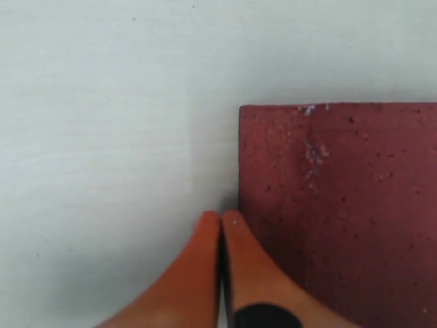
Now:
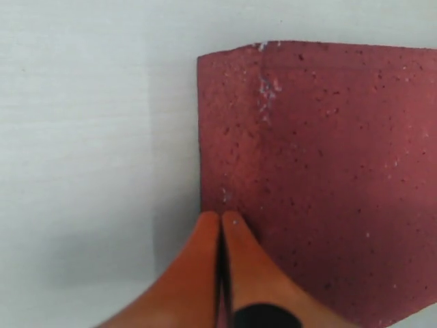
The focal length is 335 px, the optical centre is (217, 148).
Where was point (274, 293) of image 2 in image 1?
on the gripper
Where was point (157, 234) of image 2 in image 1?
hidden
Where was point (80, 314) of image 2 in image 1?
out of view
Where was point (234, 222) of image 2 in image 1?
on the gripper
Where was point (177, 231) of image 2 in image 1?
hidden
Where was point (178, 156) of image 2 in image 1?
hidden
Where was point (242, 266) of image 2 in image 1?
on the gripper
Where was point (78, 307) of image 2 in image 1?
out of view
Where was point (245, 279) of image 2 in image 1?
on the gripper
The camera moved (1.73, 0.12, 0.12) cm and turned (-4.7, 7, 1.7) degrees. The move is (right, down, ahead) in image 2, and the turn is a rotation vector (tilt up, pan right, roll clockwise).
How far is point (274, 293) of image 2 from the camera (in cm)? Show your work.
Match in image 1: it moves with the camera, so can't triangulate
Depth by eye ≈ 6.9 cm
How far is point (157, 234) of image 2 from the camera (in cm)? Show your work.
Match in image 1: hidden, so can't triangulate
Depth by eye ≈ 14.8 cm
